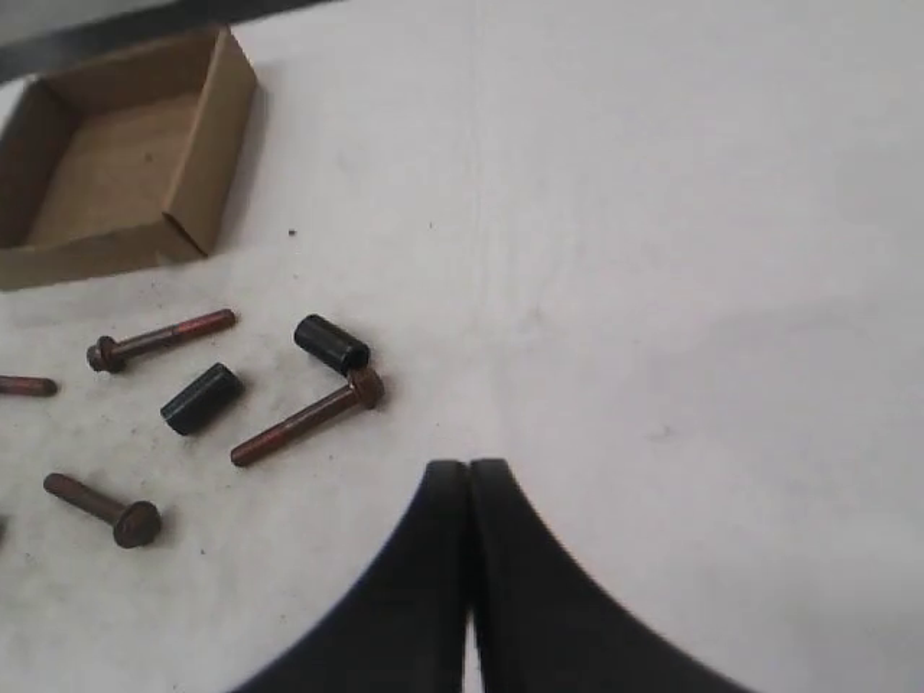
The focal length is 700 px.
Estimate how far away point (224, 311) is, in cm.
36.5
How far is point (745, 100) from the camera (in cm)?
35.1
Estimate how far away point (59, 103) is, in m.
0.496
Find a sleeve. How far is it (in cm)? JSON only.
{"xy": [331, 342], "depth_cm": 32.4}
